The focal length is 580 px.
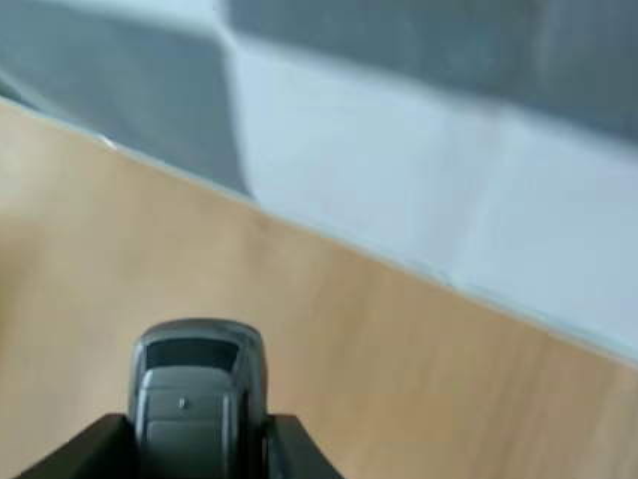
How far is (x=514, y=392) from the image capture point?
0.204 meters

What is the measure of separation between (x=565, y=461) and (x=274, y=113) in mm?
149

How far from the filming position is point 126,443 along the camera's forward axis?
9.9 cm

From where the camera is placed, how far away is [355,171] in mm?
184

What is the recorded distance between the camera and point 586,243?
16.0cm

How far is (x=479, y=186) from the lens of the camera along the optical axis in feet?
0.533

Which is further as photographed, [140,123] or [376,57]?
[140,123]

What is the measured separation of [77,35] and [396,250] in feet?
0.430

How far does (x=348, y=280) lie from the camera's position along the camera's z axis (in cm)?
22.5

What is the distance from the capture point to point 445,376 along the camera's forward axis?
0.687 ft

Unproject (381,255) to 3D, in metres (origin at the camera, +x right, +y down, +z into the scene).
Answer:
(0.023, 0.006, 0.218)

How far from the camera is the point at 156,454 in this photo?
0.321 feet

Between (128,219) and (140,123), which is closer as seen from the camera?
(140,123)

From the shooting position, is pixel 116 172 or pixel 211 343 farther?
pixel 116 172

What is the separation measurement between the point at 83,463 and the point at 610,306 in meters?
0.155

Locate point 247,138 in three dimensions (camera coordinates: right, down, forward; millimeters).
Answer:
(-24, -34, 196)

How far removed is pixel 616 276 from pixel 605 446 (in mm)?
67

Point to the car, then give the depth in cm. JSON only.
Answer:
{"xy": [187, 371], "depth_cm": 10.2}

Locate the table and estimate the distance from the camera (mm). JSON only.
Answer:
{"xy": [411, 410], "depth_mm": 208}
